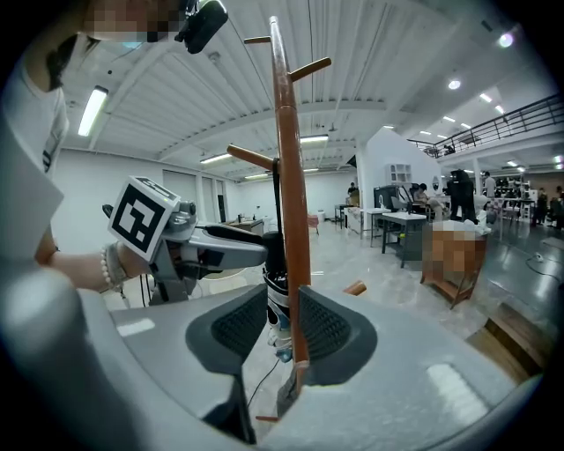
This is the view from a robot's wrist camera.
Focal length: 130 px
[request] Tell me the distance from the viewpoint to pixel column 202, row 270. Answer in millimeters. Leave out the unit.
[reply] 150
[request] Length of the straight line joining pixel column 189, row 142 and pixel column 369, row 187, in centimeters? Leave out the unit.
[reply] 466
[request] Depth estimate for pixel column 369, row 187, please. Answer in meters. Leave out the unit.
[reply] 3.17
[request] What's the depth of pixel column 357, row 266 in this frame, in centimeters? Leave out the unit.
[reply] 191
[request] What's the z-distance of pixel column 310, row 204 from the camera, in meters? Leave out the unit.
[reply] 5.34
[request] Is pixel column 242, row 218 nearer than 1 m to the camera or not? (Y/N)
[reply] N
